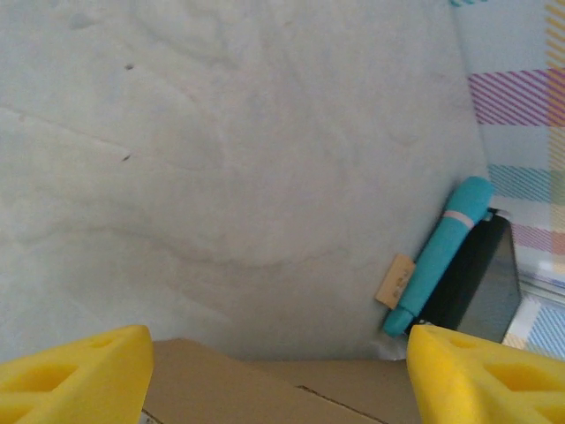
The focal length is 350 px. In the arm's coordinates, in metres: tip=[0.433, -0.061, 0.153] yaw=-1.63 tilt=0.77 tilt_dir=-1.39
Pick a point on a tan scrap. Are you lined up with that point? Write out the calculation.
Tan scrap: pixel (395, 281)
Going straight down, the gripper lands at: (109, 228)
Error right in the image: about 0.295 m
Error up in the image: about -0.134 m
Image right, in the arm's axes = (cos(yaw), sin(yaw)) = (cos(-1.63), sin(-1.63)) = (-0.059, -0.998)
Image up, in the arm's axes = (-sin(yaw), cos(yaw)) = (0.998, -0.059)
Move = error right * image right + error up * image up = 0.295 * (-0.059, -0.998) + (-0.134) * (0.998, -0.059) = (-0.151, -0.287) m
Target = tip + move = (0.433, -0.061) + (-0.151, -0.287) = (0.282, -0.348) m
Length of the move = sqrt((-0.151)^2 + (-0.287)^2) = 0.324 m
Lined up (within 0.02 m)? 0.324 >= 0.02, so no
